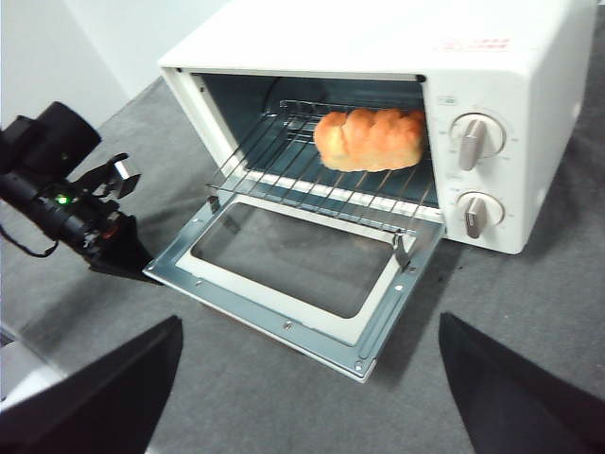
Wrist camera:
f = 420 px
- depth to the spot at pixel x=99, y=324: 50.5 cm
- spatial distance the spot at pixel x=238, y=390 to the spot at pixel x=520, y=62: 34.3 cm
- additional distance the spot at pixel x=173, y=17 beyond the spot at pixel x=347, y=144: 73.7 cm
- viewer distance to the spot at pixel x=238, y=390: 39.5 cm
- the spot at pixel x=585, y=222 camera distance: 39.5 cm
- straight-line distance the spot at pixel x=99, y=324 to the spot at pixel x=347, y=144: 35.7 cm
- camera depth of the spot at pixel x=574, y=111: 42.4 cm
